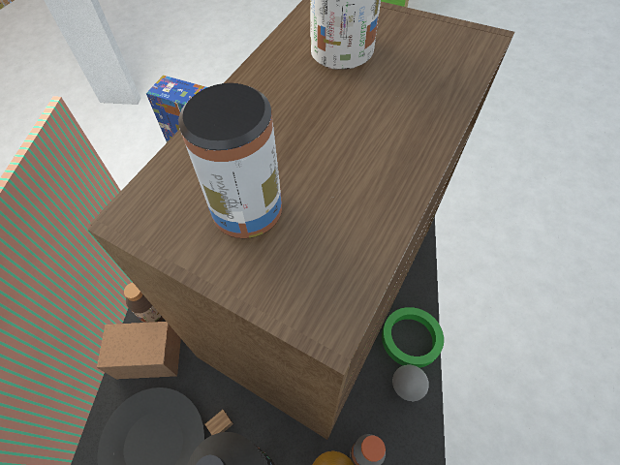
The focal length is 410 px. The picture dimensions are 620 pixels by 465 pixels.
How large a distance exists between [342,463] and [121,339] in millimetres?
405

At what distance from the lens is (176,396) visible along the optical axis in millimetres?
697

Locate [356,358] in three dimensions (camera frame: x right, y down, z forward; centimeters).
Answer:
(4.9, 13.7, 45.5)

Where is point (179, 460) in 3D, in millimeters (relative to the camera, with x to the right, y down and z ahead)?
(-212, 370, 654)

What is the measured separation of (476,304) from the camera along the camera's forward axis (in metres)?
1.771

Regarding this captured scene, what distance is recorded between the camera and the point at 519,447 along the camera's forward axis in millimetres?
1494

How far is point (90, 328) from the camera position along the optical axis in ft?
3.519

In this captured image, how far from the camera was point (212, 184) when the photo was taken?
0.305 m

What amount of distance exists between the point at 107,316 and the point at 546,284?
1.703 meters

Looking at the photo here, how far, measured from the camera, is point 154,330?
68.9cm

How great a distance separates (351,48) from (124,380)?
660 mm

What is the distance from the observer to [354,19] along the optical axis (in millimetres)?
437

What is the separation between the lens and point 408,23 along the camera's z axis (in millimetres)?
539

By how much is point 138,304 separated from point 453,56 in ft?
2.010

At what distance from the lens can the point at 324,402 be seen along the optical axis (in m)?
0.435

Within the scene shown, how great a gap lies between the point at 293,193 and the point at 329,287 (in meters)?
0.103

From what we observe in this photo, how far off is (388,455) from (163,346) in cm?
40.4

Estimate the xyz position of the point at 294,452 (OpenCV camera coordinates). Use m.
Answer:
(-0.027, 0.356, 0.668)
